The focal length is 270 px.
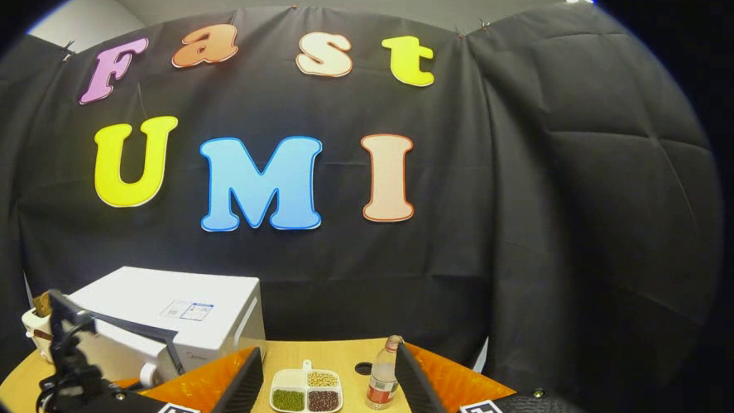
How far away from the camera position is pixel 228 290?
0.445 meters

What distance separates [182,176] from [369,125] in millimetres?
544

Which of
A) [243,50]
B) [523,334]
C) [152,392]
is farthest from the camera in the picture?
[243,50]

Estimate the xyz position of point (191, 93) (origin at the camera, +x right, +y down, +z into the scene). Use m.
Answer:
(-0.480, -0.400, 0.571)

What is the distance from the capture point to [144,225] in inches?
20.91

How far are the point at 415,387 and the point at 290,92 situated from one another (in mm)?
774

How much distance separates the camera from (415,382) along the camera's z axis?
0.317 feet

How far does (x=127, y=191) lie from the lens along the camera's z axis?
50.9 centimetres

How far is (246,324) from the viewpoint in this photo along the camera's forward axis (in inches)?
15.63

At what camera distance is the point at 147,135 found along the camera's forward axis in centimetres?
52.9

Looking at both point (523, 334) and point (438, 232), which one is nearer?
point (523, 334)

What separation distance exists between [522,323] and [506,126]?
616 millimetres

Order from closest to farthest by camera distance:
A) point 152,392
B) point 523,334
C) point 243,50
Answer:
point 152,392
point 523,334
point 243,50

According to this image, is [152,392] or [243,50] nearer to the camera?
[152,392]

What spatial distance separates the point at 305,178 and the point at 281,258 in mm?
251

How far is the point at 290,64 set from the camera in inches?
26.12

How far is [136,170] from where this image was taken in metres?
0.522

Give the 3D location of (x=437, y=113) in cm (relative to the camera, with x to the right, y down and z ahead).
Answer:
(23.7, -34.6, 79.5)

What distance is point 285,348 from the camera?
0.559 meters

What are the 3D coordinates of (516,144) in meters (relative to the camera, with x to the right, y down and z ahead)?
(0.436, -0.214, 0.653)

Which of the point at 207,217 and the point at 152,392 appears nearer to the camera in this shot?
the point at 152,392

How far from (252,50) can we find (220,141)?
36.6cm

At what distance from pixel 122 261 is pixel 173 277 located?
0.940ft
